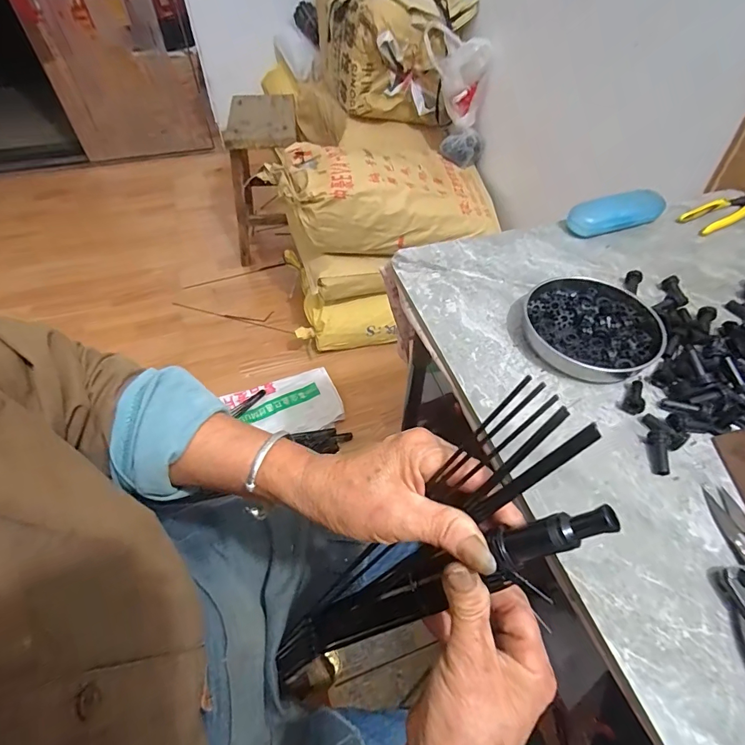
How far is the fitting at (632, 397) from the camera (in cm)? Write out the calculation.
Endpoints: (634, 380), (634, 415)
Physical span: about 3.4 cm
Span in the image = 415 - 380 = 35 px
Focal length: about 420 px
Distance from the camera = focal length * physical span / span in the image = 420 * 3.4 / 35 = 40.8 cm
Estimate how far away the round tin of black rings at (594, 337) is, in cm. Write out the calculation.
Endpoints: (523, 330), (665, 330)
Physical span: about 15.4 cm
Span in the image = 665 - 523 = 142 px
Distance from the camera = focal length * physical span / span in the image = 420 * 15.4 / 142 = 45.5 cm
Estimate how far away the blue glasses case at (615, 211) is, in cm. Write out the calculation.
Endpoints: (565, 225), (665, 201)
Physical span: about 14.5 cm
Span in the image = sqrt((665 - 565)^2 + (225 - 201)^2) = 103 px
Distance from the camera = focal length * physical span / span in the image = 420 * 14.5 / 103 = 59.1 cm
